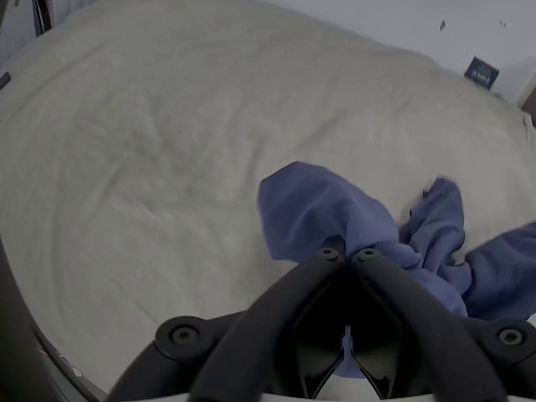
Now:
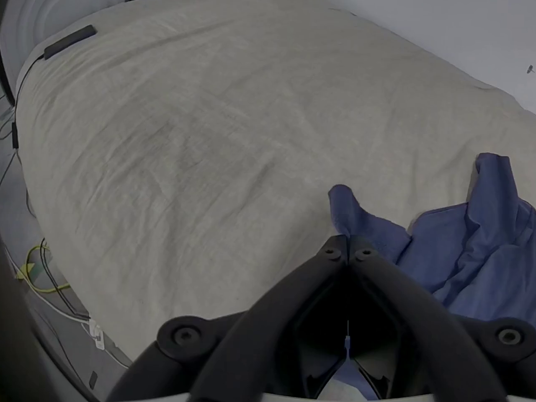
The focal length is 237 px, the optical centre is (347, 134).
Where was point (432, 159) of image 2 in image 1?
[284, 139]
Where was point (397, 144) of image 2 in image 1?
[244, 130]
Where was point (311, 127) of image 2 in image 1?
[157, 130]
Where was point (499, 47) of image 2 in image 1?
[406, 8]
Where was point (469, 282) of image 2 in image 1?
hidden
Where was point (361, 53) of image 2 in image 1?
[237, 40]
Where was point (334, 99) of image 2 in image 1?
[187, 96]
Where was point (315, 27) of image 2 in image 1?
[195, 23]
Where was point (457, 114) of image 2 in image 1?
[337, 84]
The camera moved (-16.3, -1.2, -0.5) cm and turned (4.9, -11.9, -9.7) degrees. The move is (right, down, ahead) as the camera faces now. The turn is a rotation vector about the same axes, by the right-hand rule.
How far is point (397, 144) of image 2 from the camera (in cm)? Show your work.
Match in image 1: (244, 130)
Lens distortion: too large to triangulate
Estimated depth ≈ 37.1 cm
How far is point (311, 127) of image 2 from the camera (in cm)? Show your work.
Match in image 1: (157, 130)
Lens distortion: too large to triangulate
Estimated depth ≈ 33.4 cm
